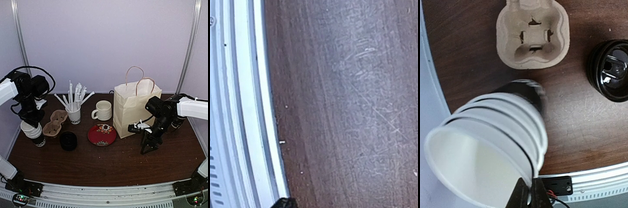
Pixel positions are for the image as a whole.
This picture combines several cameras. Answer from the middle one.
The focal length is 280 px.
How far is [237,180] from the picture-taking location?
285 mm

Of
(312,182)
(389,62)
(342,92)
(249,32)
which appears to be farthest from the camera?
(249,32)

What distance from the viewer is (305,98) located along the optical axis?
9.06 inches

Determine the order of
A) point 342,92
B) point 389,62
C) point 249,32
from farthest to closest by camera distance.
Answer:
1. point 249,32
2. point 342,92
3. point 389,62

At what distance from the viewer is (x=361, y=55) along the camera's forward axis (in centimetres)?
20.0

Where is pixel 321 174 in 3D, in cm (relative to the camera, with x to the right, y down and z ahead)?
(0.5, 6.0, 22.8)

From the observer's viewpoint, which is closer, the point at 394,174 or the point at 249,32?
the point at 394,174

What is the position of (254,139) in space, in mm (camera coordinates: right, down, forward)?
(-59, 36, 267)

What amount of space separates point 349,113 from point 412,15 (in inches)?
3.43

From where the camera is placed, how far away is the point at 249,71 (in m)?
0.263

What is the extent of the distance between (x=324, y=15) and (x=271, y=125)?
11.0 cm

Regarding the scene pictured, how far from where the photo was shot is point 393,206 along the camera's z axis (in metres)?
0.197

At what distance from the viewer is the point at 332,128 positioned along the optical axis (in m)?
0.219

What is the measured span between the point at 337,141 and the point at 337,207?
58 mm

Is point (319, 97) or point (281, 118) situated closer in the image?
point (319, 97)

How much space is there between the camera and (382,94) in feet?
0.636

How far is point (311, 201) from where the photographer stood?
0.238m

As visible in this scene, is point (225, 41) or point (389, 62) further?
point (225, 41)

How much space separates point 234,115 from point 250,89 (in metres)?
0.037

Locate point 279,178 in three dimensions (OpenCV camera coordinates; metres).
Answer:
(-0.034, 0.070, 0.254)

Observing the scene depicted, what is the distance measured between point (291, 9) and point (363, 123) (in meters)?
0.115

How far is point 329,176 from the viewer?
22.4 centimetres

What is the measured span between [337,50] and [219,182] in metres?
0.209
